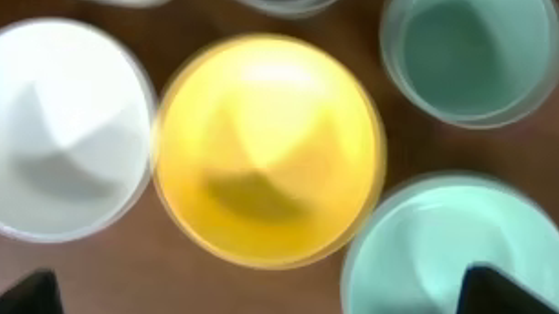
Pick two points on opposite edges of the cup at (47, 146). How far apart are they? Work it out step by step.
Physical size: about 12.5 cm
Edges: (47, 19), (47, 241)
Size in pixels = 241 - 19 = 222 px
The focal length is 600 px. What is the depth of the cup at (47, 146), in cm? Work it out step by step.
Distance = focal length * physical size / size in pixels = 600 * 12.5 / 222 = 33.8 cm
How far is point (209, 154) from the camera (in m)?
0.357
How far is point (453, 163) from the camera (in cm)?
35.6
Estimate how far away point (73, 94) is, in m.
0.368
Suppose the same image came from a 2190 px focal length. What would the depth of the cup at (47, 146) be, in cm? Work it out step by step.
Distance = focal length * physical size / size in pixels = 2190 * 12.5 / 222 = 123.3 cm
